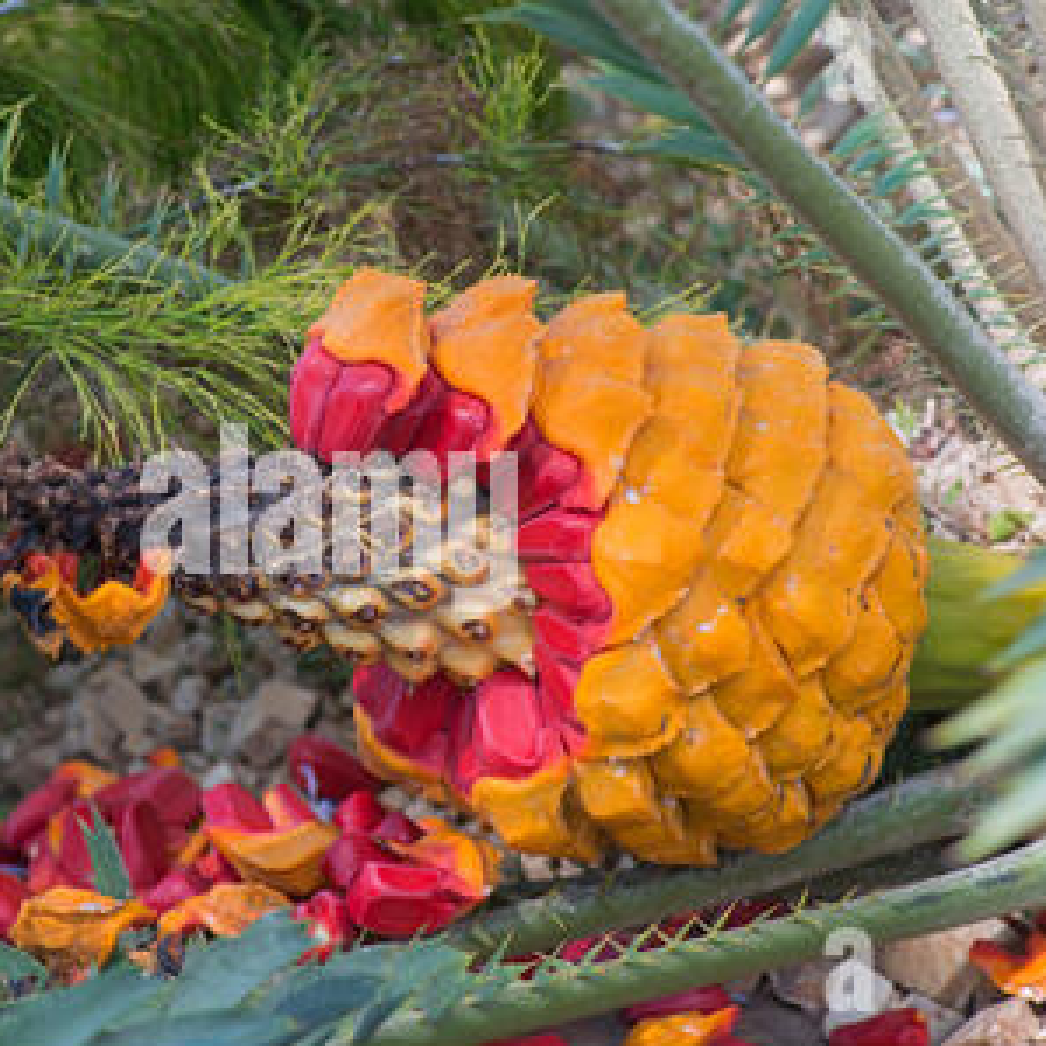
For a 9 cm opening, is the cycad cone at <641, 564> narrow enough? Answer yes or no. No
Measure the red bract at <404, 900> for me, longest side. 4.1 cm
What does the orange scale tip at <491, 351> measure lengthwise? 5.1 cm
I want to know how far the red bract at <404, 900> is from the camera. 85.3 cm
What's the depth of the rock at <939, 963> in this frame? 95.7 cm
Can the hand, opened 1 cm, get around the red bract at <404, 900>? Answer yes or no. No
